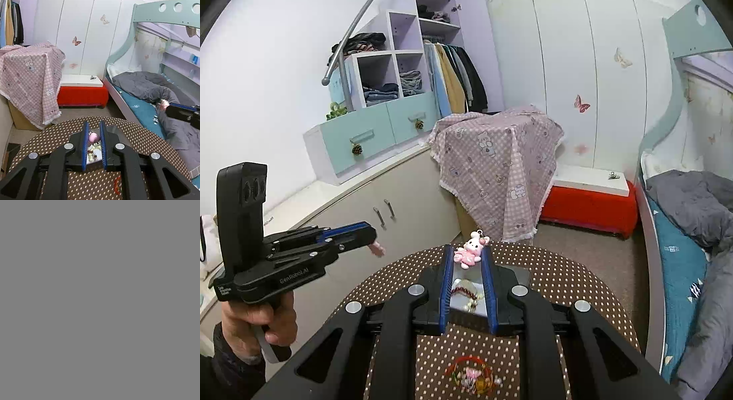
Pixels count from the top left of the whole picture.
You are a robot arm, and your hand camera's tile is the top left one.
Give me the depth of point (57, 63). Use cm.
115.9
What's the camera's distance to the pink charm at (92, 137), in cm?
11.4
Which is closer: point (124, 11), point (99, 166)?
point (99, 166)
